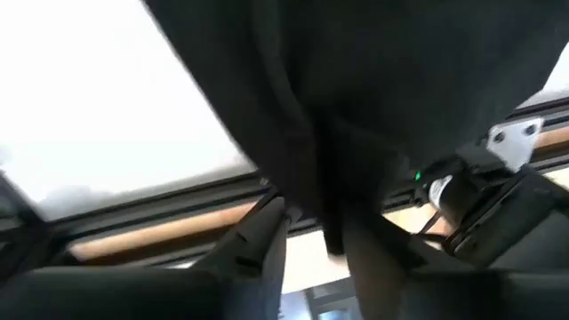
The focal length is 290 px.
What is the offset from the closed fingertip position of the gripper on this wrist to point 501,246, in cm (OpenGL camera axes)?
(10.7, -2.8, -4.6)

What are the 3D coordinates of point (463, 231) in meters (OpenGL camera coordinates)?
(0.114, -0.045, -0.183)

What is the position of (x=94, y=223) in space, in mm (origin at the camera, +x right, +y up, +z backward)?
(-158, -51, -235)

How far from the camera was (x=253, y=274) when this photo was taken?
63 millimetres

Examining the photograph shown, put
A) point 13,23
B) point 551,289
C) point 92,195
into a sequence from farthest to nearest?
1. point 92,195
2. point 13,23
3. point 551,289

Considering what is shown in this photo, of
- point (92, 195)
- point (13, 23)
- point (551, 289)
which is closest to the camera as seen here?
point (551, 289)

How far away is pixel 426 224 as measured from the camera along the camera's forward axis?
1.016 ft

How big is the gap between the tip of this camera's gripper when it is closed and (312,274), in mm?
236

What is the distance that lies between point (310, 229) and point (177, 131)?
151 mm

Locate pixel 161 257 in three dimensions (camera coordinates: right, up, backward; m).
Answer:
(-0.112, -0.086, -0.257)

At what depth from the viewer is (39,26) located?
0.166 meters

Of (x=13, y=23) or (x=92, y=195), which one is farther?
(x=92, y=195)

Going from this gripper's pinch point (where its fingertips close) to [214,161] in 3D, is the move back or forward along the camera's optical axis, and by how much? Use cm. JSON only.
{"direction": "forward", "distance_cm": 12.5}

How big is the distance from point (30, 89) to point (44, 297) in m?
0.208

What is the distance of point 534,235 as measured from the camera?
0.478 ft

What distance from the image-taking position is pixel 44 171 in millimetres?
210

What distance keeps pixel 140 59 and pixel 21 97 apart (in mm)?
80

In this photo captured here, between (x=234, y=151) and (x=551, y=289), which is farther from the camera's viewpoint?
(x=234, y=151)

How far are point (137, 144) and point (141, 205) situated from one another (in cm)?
5.6

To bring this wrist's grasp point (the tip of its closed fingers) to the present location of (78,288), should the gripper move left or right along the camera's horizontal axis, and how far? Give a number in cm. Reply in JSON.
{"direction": "left", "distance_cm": 3.5}

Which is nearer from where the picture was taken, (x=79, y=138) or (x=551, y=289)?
(x=551, y=289)

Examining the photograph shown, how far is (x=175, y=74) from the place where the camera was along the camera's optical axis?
19.4cm

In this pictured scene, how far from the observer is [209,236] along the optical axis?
265 millimetres

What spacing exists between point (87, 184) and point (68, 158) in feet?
0.080

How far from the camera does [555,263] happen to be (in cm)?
13.8

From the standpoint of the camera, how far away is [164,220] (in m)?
0.243

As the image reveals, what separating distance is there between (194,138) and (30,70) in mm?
106
